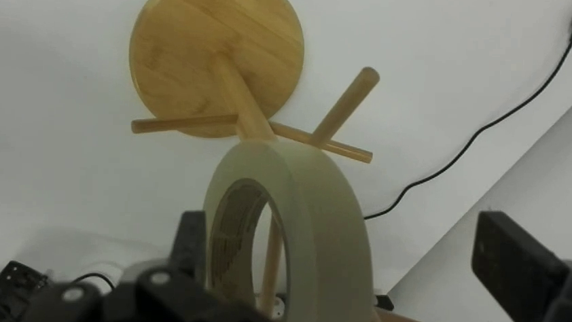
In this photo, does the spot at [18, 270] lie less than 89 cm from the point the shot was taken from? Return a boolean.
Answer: True
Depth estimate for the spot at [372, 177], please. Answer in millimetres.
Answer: 606 mm.
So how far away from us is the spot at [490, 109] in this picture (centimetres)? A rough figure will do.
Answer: 60 cm.
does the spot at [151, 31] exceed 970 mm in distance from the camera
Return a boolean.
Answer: False
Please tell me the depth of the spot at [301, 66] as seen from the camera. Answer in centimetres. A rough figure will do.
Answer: 49 cm.
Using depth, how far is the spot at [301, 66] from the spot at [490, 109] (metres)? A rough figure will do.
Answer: 0.25 m.
